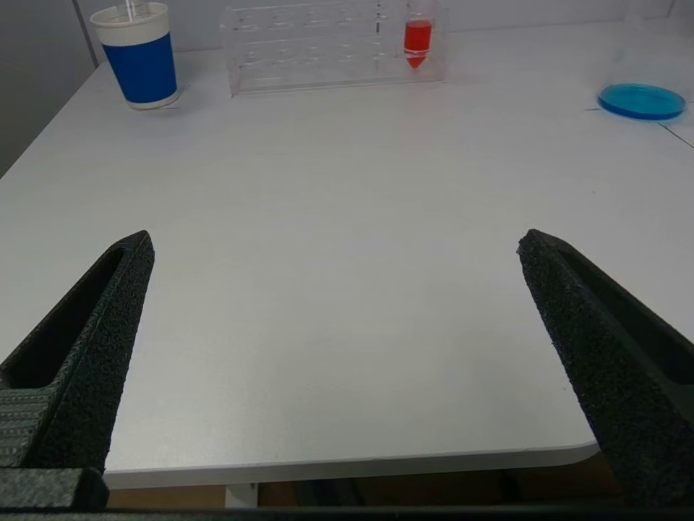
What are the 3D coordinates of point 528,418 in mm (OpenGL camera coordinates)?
(86, -75, -230)

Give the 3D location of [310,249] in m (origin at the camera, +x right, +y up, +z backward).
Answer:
(-0.026, 0.008, -0.321)

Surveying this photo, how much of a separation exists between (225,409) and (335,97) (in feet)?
1.250

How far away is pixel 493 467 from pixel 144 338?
196 mm

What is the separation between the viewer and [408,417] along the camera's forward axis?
0.229m

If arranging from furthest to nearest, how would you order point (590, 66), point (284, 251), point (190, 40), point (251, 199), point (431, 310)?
point (190, 40) → point (590, 66) → point (251, 199) → point (284, 251) → point (431, 310)

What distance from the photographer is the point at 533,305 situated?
28.3cm

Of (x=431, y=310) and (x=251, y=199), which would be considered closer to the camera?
(x=431, y=310)

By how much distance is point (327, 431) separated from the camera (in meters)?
0.223

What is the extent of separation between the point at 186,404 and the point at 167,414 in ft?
0.034

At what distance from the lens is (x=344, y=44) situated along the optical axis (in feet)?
1.905

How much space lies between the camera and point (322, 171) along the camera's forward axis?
39.5cm

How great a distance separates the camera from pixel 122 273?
0.096m

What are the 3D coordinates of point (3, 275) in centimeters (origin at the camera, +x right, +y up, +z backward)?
(-24.0, -1.0, -30.2)

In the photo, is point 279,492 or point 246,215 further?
point 246,215

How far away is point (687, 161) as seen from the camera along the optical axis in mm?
404

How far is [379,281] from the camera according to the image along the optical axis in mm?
298

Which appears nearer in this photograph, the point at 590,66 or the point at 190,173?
the point at 190,173

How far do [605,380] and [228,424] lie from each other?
0.593 ft

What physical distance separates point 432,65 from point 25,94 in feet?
2.139

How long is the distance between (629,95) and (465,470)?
0.417 meters

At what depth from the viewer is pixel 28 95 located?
71.3 centimetres

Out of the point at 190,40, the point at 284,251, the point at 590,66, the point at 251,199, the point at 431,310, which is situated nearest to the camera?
the point at 431,310
